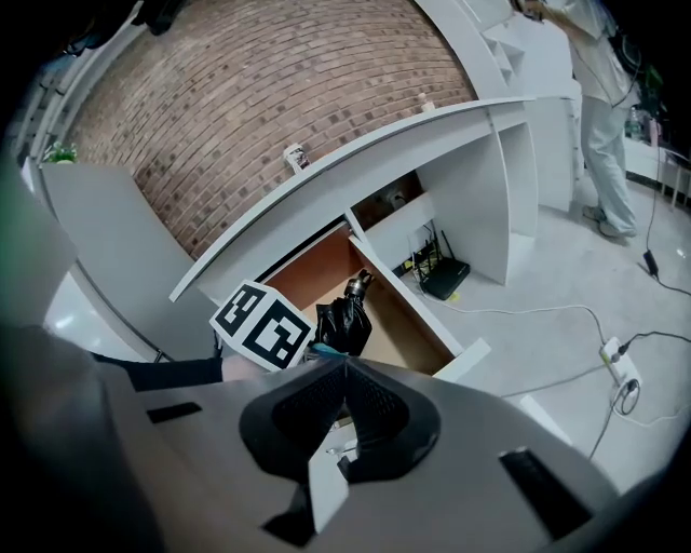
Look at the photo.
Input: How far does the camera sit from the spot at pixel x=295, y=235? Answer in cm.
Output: Approximately 26.3 centimeters.
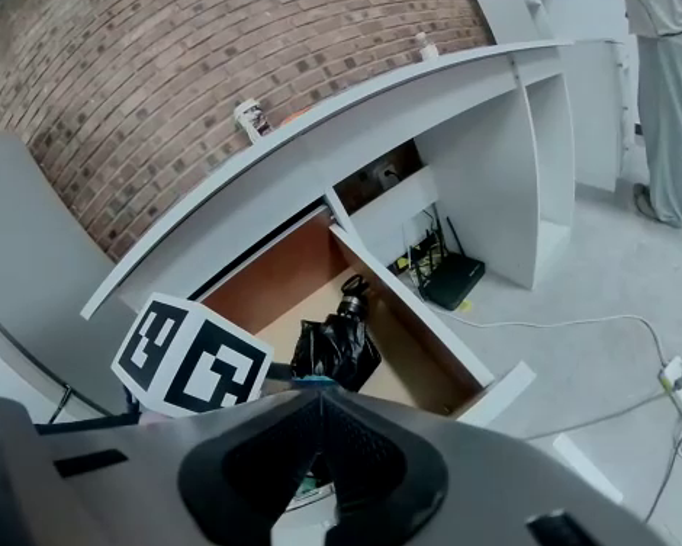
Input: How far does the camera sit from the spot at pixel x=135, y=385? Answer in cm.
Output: Approximately 8.2 centimeters.
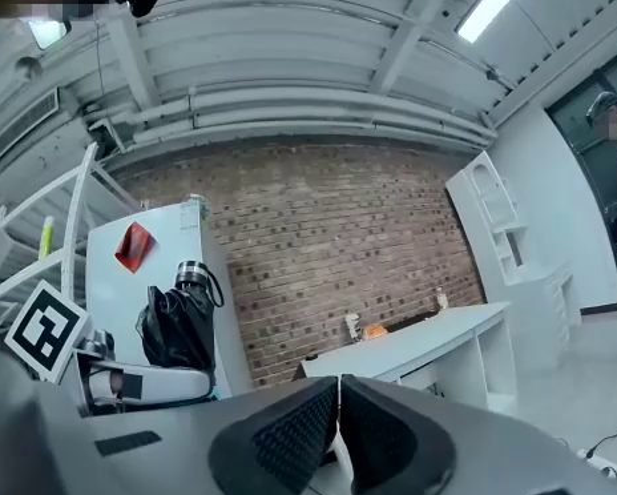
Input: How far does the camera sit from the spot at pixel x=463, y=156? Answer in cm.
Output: Approximately 207.5 centimeters.
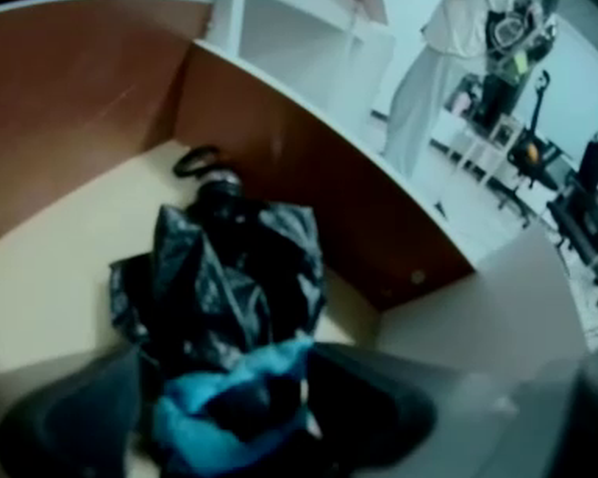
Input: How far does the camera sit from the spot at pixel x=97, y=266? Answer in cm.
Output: Approximately 11.0 centimeters.
